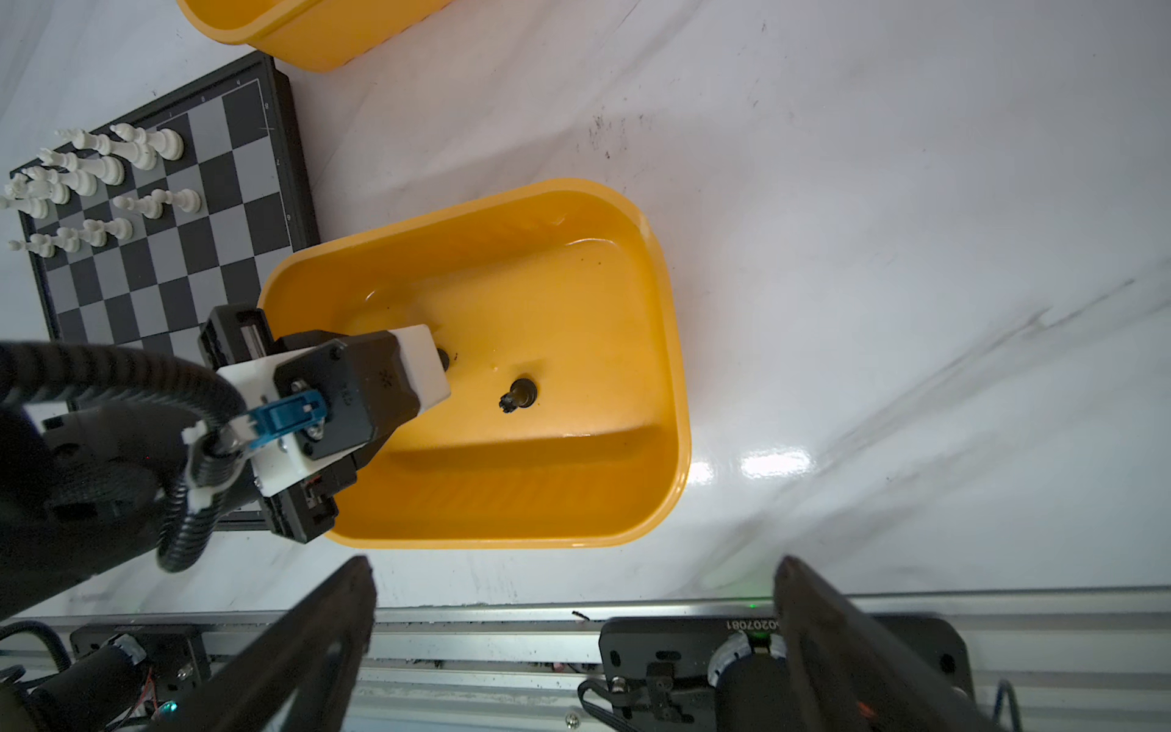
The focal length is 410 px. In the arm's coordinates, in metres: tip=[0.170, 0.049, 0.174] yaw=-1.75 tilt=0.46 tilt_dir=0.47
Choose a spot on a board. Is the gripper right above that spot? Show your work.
Board: at (159, 279)
Spot straight below the gripper: (641, 406)
Gap right in the picture ≈ -0.381 m
Gap up in the picture ≈ 0.076 m
Picture right, in the arm's axes = (cos(yaw), sin(yaw)) = (cos(-1.75), sin(-1.75)) = (-0.178, -0.984)
Picture up, in the arm's axes = (-sin(yaw), cos(yaw)) = (0.984, -0.178)
Move = gap right × picture right + gap up × picture up = -0.381 × (-0.178, -0.984) + 0.076 × (0.984, -0.178) = (0.143, 0.361) m
Target = tip + move = (0.170, 0.049) + (0.143, 0.361) = (0.313, 0.410) m
Length of the move = √(0.143² + 0.361²) = 0.388 m
Lined up (within 0.02 m)? 0.388 ≥ 0.02, so no
